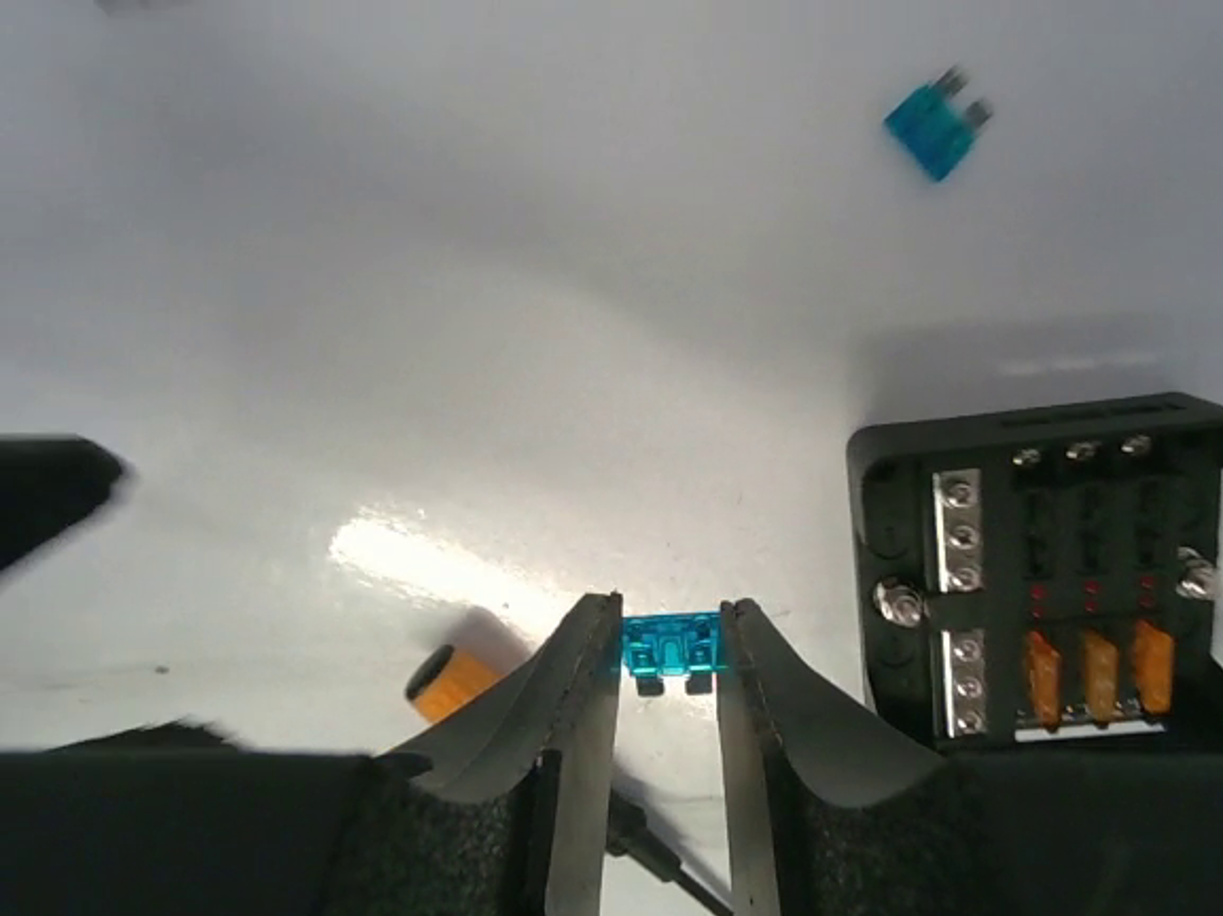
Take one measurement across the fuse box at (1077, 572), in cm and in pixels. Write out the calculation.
Real size: about 8.3 cm
Endpoints: (856, 571), (1216, 574)
Apparent size = sqrt((1216 - 856)^2 + (574 - 571)^2) = 360 px
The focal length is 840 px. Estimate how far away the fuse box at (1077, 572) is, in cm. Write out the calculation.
Depth = focal length * real size / apparent size = 840 * 8.3 / 360 = 19.4 cm
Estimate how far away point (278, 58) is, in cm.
19.3
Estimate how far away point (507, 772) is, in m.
0.072
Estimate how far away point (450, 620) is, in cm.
23.7
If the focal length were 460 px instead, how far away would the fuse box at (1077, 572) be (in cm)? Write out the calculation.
Depth = focal length * real size / apparent size = 460 * 8.3 / 360 = 10.6 cm
